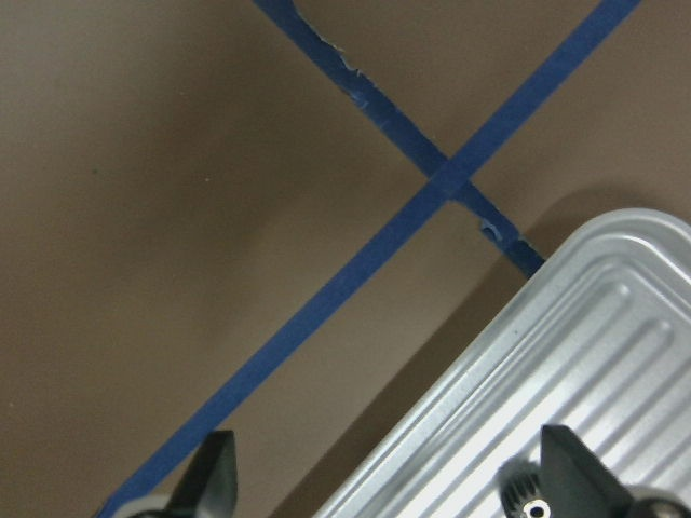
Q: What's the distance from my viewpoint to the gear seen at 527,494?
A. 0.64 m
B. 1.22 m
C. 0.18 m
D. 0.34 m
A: C. 0.18 m
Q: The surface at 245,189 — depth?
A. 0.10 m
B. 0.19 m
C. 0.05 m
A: B. 0.19 m
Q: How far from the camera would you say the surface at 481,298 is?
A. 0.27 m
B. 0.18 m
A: B. 0.18 m
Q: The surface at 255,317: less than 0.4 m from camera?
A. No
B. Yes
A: B. Yes
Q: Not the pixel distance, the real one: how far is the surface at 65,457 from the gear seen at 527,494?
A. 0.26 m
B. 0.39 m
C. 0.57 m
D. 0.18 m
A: D. 0.18 m
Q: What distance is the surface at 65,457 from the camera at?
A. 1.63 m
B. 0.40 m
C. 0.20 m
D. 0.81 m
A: C. 0.20 m
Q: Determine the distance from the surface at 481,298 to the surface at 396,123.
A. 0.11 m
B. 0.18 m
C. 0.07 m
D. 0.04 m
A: C. 0.07 m
